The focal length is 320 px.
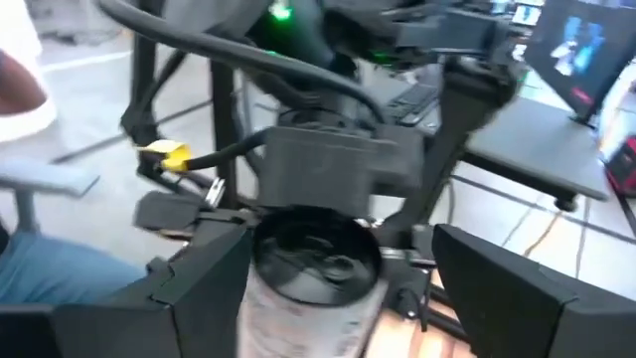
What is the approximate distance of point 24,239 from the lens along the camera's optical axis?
0.701 meters

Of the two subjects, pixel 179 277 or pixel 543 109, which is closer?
pixel 179 277

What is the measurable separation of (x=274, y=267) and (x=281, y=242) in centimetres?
1.1

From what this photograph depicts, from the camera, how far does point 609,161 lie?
3103 millimetres

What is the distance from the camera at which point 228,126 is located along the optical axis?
562mm

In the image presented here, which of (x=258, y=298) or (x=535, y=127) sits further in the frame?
(x=535, y=127)

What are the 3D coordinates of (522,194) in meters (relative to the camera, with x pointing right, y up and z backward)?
(1.639, -0.104, -2.563)

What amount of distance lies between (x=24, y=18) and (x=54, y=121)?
0.684m

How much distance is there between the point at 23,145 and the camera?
209.9cm

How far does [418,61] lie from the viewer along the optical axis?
209mm

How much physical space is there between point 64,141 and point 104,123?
331 mm

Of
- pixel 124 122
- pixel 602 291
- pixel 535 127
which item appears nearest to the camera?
pixel 602 291

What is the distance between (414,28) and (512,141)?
844 mm

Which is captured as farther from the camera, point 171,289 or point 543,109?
point 543,109

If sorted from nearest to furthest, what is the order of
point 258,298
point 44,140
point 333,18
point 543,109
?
point 258,298 < point 333,18 < point 543,109 < point 44,140

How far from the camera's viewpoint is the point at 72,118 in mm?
2441

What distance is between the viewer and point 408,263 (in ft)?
0.568

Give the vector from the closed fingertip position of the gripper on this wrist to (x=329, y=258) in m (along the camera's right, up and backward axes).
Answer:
(-0.006, -0.011, -0.017)

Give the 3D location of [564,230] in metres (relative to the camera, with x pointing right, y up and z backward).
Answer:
(1.737, -0.342, -2.242)

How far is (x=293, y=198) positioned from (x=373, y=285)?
4.4 cm

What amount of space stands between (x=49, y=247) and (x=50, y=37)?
13.961ft

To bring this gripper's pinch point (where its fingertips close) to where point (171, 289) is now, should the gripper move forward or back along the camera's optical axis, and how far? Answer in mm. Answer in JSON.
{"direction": "back", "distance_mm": 46}

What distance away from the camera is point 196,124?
269.5 centimetres

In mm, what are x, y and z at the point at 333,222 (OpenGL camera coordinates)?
(7, -17, -136)

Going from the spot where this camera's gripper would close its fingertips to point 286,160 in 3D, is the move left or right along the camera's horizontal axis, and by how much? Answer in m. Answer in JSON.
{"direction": "left", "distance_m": 0.022}

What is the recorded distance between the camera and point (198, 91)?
3.207 metres

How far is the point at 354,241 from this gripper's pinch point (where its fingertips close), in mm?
26
